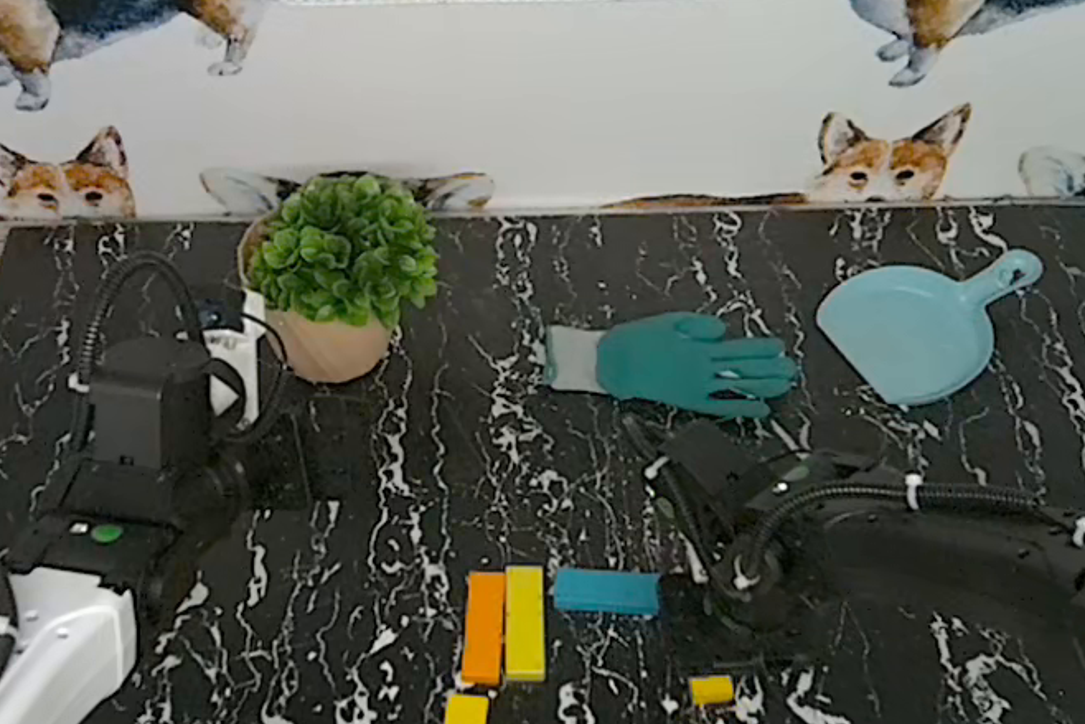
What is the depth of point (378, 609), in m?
0.967
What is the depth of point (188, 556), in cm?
65.3
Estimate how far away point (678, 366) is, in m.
1.107
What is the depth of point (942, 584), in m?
0.600
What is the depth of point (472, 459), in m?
1.057
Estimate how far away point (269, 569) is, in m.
0.990
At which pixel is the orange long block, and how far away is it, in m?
(483, 602), 0.960 m
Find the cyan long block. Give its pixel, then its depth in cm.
(574, 591), 97.4 cm
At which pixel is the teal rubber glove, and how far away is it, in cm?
(703, 365), 110.2 cm
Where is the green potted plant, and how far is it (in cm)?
(333, 279), 97.2 cm
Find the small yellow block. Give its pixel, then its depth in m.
(465, 721), 0.900 m
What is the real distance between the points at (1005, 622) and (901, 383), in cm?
55.2
